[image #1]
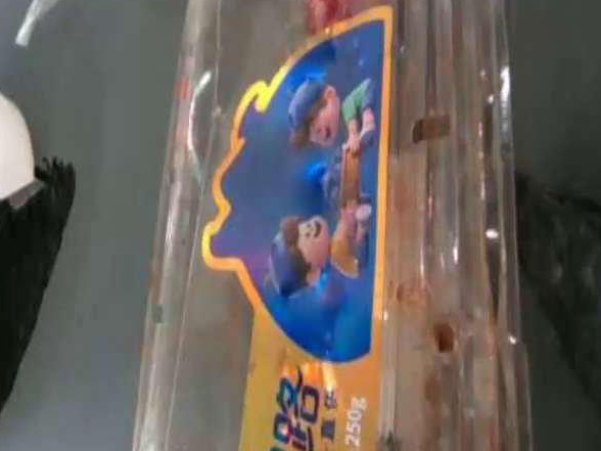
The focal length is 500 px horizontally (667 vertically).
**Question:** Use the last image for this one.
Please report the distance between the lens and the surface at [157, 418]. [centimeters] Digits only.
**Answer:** 14.0

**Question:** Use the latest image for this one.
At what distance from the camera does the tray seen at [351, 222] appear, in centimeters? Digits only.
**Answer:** 11.9

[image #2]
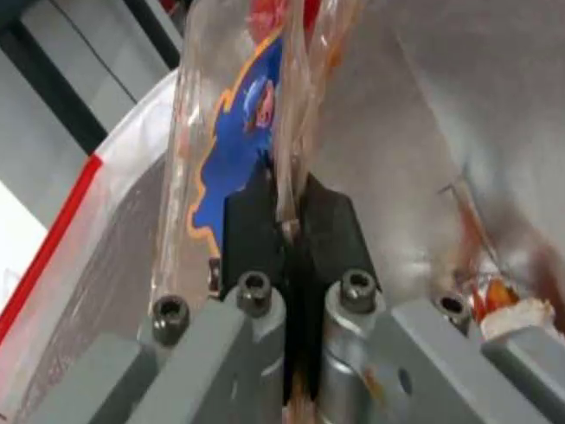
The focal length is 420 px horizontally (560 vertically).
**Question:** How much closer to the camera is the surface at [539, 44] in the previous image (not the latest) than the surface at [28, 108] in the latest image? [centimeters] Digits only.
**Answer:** 68.2

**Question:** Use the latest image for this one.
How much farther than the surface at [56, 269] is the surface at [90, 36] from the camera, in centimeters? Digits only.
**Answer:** 85.2

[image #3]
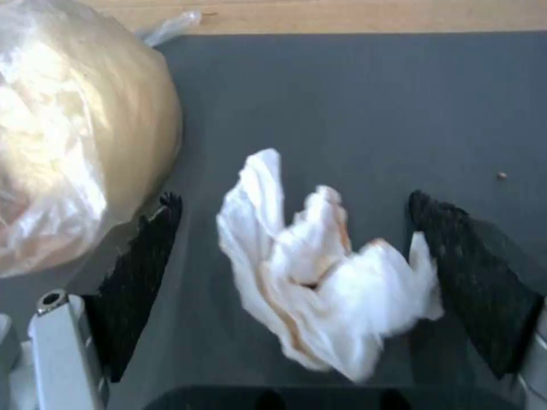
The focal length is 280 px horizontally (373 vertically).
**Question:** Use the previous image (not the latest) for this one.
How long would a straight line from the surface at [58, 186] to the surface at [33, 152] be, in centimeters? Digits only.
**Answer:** 7.1

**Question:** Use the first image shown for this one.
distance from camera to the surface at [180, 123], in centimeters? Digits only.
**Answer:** 15.8

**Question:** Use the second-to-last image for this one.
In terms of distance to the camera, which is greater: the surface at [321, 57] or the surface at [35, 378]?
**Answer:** surface at [35, 378]

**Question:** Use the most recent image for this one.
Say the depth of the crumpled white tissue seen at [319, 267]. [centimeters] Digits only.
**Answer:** 9.5

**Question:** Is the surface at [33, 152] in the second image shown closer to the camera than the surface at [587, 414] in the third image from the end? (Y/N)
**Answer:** N.

